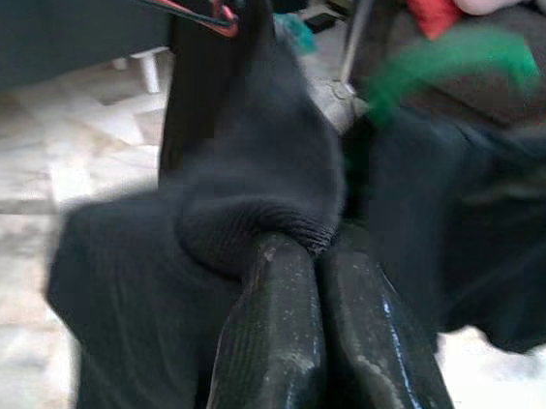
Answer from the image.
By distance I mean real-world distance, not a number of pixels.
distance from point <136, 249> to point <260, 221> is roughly thirty-nine millimetres
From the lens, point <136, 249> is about one hundred three millimetres away.
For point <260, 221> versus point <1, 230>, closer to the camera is point <260, 221>.
